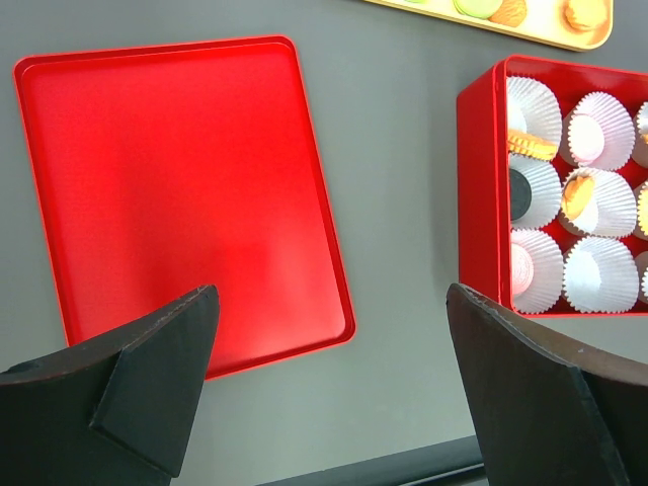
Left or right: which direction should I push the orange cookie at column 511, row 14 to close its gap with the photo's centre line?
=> left
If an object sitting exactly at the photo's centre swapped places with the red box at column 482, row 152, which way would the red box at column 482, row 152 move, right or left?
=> left
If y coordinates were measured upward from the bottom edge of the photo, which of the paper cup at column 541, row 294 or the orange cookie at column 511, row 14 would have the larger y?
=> the orange cookie
